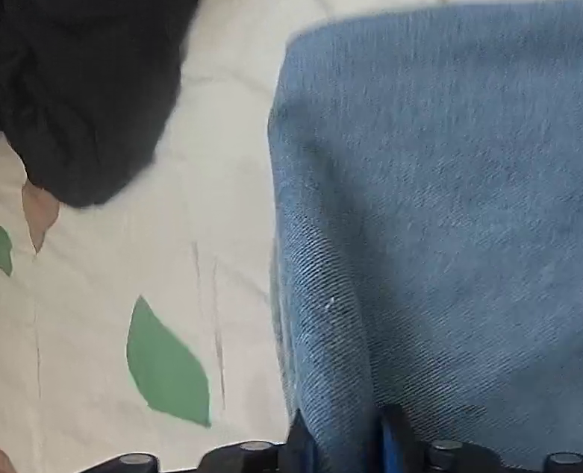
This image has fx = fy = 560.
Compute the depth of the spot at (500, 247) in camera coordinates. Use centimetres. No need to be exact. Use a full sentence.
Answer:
The estimated depth of the spot at (500, 247) from the camera is 13 centimetres.
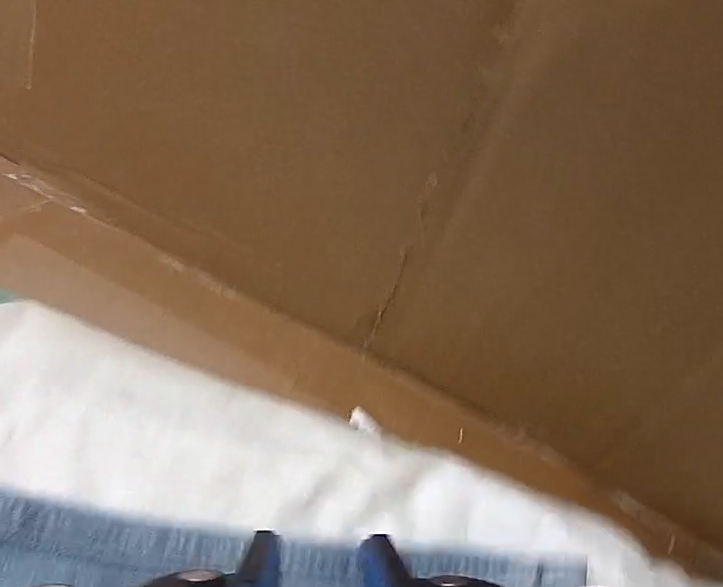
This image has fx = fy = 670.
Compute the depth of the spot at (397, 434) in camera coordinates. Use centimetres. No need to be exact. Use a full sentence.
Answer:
The estimated depth of the spot at (397, 434) from the camera is 27 centimetres.
